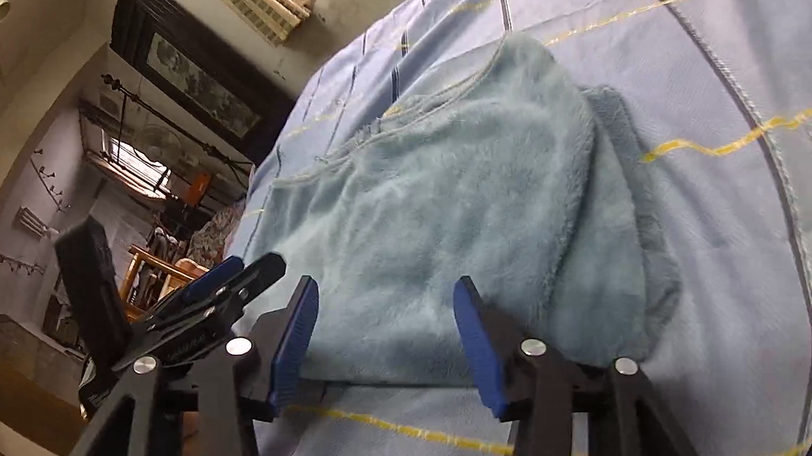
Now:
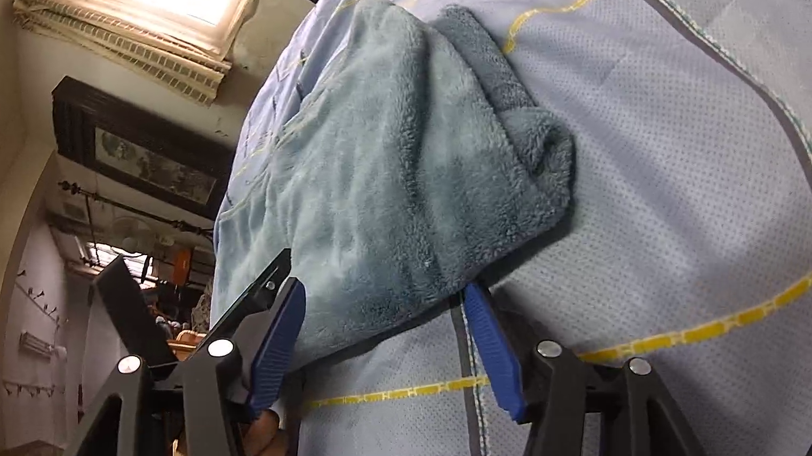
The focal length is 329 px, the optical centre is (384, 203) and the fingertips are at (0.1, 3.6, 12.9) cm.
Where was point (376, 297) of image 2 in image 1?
[459, 357]
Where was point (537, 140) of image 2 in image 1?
[662, 292]
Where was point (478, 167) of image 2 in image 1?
[618, 306]
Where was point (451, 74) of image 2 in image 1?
[617, 194]
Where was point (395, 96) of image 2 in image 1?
[560, 191]
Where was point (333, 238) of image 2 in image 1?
[428, 284]
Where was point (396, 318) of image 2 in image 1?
[467, 377]
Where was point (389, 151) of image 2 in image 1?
[543, 251]
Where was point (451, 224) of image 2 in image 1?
[573, 340]
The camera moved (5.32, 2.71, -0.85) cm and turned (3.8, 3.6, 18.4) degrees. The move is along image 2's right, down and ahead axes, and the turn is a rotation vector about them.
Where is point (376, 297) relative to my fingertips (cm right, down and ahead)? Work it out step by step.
Match in image 1: (459, 357)
Lens distortion: too large to triangulate
Depth by eye ≈ 14.6 cm
Right of the camera = (x − centre x) × depth ÷ focal length = (376 − 384) × 14.6 ÷ 329 = -0.4 cm
Down from the camera = (y − centre y) × depth ÷ focal length = (297 − 203) × 14.6 ÷ 329 = 4.2 cm
Offset = (right, down, depth) − fingertips = (-0.4, 4.2, 14.6) − (0.1, 3.6, 12.9) = (-0.5, 0.6, 1.7) cm
Is that point where the fingertips would close? maybe
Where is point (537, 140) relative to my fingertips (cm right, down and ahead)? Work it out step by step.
Match in image 1: (662, 292)
Lens distortion: too large to triangulate
Depth by eye ≈ 11.1 cm
Right of the camera ≈ 5.7 cm
Down from the camera ≈ -2.3 cm
Offset = (right, down, depth) − fingertips = (5.7, -2.3, 11.1) − (0.1, 3.6, 12.9) = (5.6, -5.9, -1.8) cm
Is that point where the fingertips would close? no
